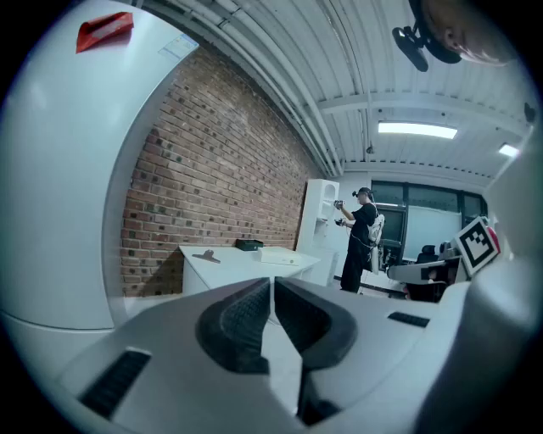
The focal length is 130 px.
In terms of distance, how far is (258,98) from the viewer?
110.3 centimetres

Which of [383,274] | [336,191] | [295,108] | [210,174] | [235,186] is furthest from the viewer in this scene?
[383,274]

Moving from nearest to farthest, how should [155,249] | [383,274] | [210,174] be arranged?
[155,249], [210,174], [383,274]

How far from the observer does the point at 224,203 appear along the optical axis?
1039 millimetres

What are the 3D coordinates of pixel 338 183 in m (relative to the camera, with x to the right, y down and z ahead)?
(1.038, -0.531, 1.861)

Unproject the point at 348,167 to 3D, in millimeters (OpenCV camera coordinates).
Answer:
(1904, -1250, 2824)

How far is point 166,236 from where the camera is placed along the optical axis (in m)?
0.71

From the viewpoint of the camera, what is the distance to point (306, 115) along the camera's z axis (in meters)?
1.43

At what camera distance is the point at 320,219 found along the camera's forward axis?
2069 mm

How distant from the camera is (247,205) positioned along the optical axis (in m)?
1.24

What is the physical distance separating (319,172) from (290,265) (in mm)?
2462

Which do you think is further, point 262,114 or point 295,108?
point 295,108

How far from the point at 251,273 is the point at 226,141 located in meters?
1.03

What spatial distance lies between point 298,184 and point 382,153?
214.2cm

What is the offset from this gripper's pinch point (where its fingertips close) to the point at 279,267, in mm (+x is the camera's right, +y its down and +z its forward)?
(41, 298, 742)

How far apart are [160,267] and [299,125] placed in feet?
7.65

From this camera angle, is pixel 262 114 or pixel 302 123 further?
pixel 302 123

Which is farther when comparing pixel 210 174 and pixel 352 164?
pixel 352 164

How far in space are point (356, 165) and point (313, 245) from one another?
236.5 centimetres

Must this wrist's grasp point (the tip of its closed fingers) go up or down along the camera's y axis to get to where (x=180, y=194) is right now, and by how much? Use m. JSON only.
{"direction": "up", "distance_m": 0.206}

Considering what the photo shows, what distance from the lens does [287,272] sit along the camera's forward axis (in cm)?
77.8

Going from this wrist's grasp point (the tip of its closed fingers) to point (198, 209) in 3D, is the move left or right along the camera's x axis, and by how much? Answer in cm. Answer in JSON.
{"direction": "left", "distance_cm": 55.3}

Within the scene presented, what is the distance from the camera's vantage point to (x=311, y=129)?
1645 millimetres

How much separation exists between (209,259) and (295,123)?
205.2cm

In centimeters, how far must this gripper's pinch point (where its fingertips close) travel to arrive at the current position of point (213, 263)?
68.9

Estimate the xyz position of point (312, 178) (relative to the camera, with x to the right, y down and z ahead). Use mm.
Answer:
(803, -774, 2436)

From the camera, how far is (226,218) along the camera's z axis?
3.504ft
